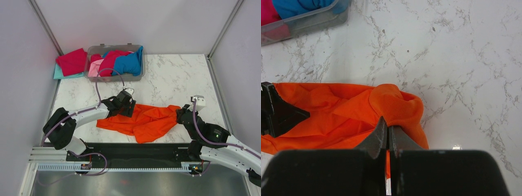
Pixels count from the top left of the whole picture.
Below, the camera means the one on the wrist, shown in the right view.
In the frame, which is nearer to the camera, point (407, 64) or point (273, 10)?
point (407, 64)

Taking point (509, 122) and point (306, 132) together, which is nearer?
point (509, 122)

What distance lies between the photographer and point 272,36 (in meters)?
0.496

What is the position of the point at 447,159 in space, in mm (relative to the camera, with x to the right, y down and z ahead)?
(12, 12, 33)

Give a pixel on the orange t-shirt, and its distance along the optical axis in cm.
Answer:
(397, 104), 13.9 cm

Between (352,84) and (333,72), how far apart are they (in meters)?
0.090

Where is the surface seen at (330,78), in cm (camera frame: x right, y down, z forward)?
(-16.3, -5.3, 42.8)

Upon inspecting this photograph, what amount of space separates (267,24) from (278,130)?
12.95 inches

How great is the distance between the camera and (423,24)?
39.1 centimetres

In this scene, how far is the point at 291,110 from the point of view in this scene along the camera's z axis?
314mm

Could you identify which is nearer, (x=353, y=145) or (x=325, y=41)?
(x=353, y=145)

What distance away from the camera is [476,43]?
339 millimetres

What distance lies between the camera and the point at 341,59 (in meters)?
0.435

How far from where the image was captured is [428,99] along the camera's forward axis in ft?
1.106

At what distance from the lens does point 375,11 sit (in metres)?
0.447

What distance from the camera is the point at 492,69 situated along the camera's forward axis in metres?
0.317

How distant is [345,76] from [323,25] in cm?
19.0

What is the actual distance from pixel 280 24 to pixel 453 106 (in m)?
0.499
